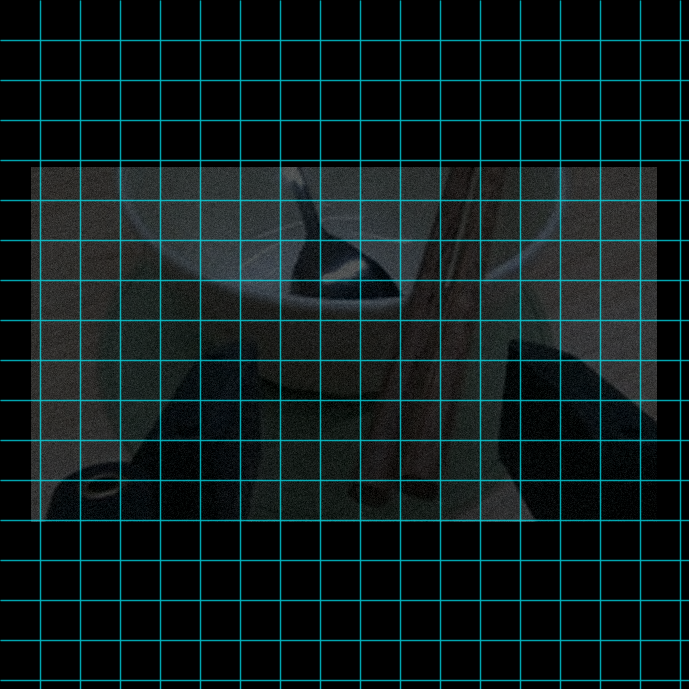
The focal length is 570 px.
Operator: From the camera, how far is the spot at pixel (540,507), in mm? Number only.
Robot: 88
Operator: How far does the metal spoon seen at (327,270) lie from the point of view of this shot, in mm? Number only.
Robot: 177
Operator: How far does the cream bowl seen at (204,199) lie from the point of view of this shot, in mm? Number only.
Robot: 192
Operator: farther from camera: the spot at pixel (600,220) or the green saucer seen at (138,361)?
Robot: spot at pixel (600,220)
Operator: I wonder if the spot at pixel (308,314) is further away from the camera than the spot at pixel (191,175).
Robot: No.
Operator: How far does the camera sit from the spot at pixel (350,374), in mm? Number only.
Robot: 149
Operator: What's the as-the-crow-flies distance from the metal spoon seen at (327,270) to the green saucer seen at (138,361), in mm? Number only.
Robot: 72
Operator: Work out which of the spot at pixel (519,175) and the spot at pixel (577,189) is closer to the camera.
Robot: spot at pixel (519,175)
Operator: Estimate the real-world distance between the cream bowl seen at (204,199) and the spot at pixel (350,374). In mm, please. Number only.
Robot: 87
